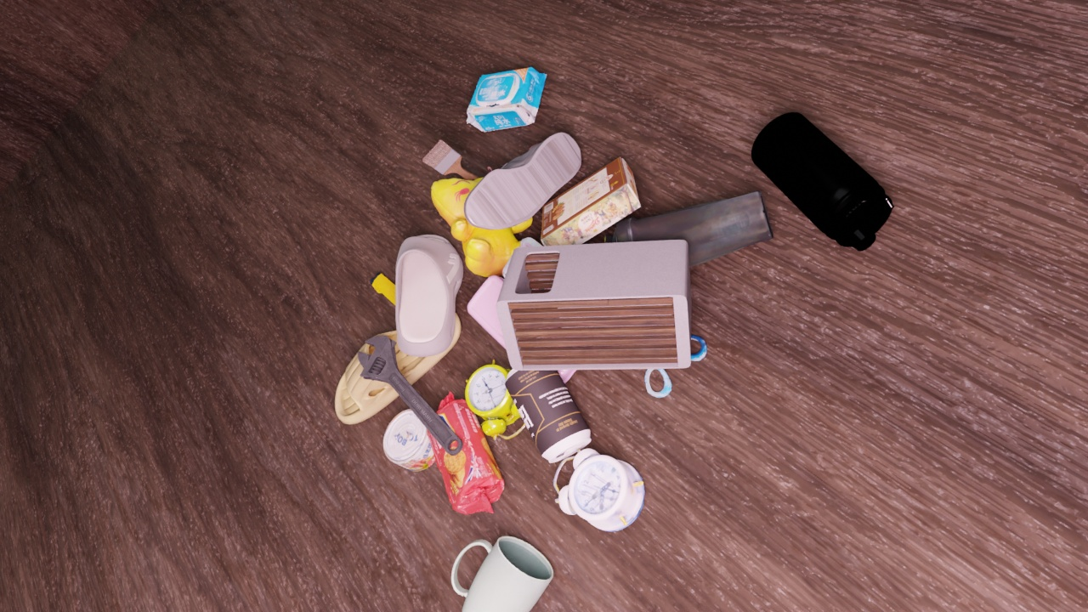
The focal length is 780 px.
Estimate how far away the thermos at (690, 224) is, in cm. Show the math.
Opposite edges: (605, 241), (765, 208)
True size across the line of sight ≈ 21.8 cm
Size in pixels = √((765 - 605)² + (241 - 208)²) = 163 px
Distance = focal length × true size / size in pixels = 780 × 21.8 / 163 = 104.3 cm
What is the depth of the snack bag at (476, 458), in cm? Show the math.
Opposite edges: (444, 397), (491, 513)
True size across the line of sight ≈ 17.3 cm
Size in pixels = √((491 - 444)² + (513 - 397)²) = 125 px
Distance = focal length × true size / size in pixels = 780 × 17.3 / 125 = 108.0 cm
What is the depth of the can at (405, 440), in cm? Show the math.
Opposite edges: (409, 409), (410, 470)
True size across the line of sight ≈ 9.1 cm
Size in pixels = √((410 - 409)² + (470 - 409)²) = 61 px
Distance = focal length × true size / size in pixels = 780 × 9.1 / 61 = 116.4 cm
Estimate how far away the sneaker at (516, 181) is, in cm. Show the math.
Opposite edges: (467, 220), (581, 152)
True size across the line of sight ≈ 20.7 cm
Size in pixels = √((581 - 467)² + (220 - 152)²) = 133 px
Distance = focal length × true size / size in pixels = 780 × 20.7 / 133 = 121.4 cm
